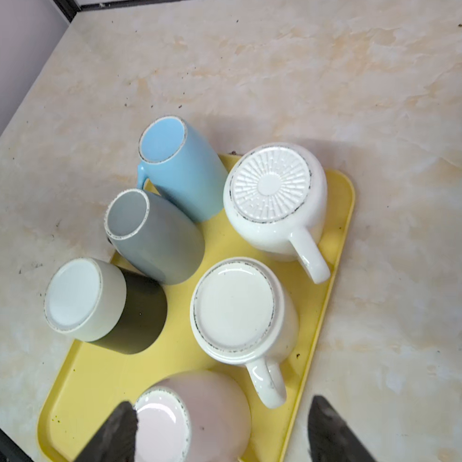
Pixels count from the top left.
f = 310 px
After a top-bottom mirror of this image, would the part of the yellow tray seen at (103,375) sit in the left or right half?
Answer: Left.
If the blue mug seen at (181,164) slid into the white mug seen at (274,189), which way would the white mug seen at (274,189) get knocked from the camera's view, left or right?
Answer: Right.
